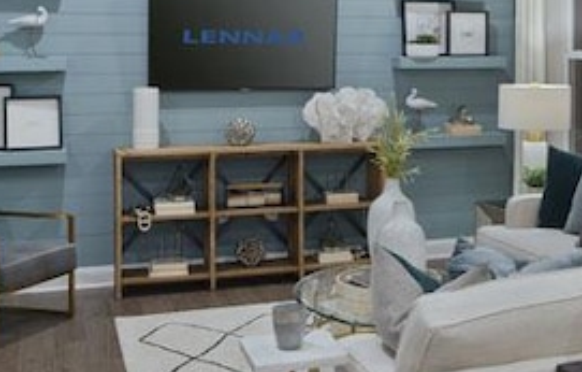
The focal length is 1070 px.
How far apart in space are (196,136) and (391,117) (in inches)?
48.3

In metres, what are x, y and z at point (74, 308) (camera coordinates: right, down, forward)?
(-1.15, 0.66, 5.93)

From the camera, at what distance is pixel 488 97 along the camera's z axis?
7.24 meters

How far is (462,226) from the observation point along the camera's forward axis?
7.26 m

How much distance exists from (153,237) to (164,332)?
52.6 inches

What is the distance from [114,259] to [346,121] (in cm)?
160

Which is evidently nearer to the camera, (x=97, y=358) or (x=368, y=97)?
(x=97, y=358)

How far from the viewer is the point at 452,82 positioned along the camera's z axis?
23.4 feet

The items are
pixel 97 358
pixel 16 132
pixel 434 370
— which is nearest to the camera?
pixel 434 370

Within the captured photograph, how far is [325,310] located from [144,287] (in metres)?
2.98

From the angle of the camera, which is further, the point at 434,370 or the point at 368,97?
the point at 368,97

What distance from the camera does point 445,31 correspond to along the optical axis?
275 inches

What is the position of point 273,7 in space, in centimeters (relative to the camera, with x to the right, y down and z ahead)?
(-10, -110, 672)

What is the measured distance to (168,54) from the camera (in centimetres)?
660

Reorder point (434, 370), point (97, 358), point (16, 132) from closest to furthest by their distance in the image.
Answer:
point (434, 370)
point (97, 358)
point (16, 132)

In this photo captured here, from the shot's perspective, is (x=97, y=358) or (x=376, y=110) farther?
(x=376, y=110)

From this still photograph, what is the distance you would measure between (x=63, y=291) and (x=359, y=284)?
2.96 metres

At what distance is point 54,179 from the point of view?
21.6ft

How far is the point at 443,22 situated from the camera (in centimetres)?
700

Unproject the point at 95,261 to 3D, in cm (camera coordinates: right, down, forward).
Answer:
(-117, 46, 669)

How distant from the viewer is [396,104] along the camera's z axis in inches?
277

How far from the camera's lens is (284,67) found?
22.3 ft

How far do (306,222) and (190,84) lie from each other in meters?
1.12
